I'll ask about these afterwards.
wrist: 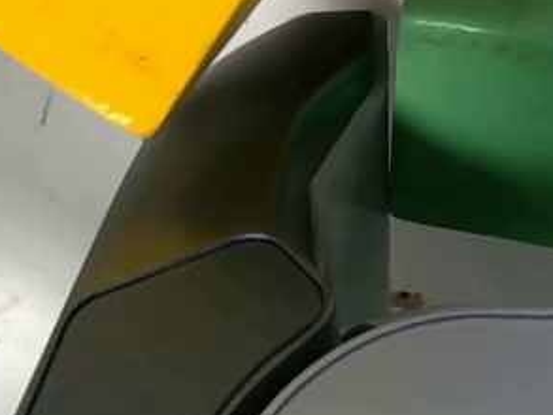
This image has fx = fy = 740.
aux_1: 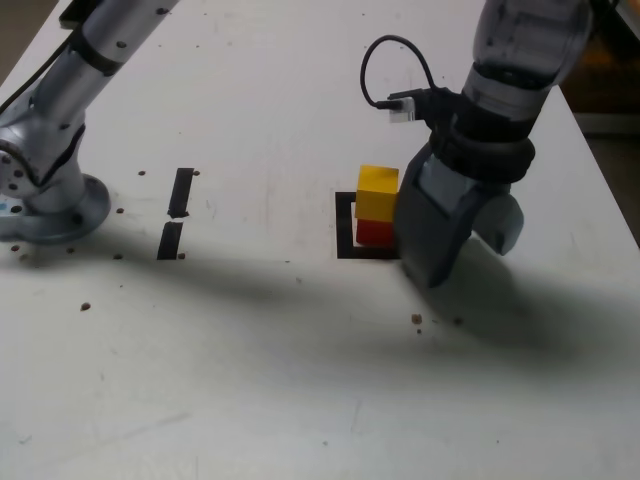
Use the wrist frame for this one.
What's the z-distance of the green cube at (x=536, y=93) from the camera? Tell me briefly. Depth: 3.6 inches.
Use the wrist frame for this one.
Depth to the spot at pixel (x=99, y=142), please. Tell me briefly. It's about 7.7 inches away.
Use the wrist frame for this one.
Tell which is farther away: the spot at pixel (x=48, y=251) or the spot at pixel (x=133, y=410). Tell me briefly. The spot at pixel (x=48, y=251) is the more distant one.
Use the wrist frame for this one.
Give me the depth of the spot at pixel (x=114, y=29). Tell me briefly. That's 2.6 inches.
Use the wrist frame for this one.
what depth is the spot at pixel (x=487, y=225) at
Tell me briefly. It's about 4.3 inches away.
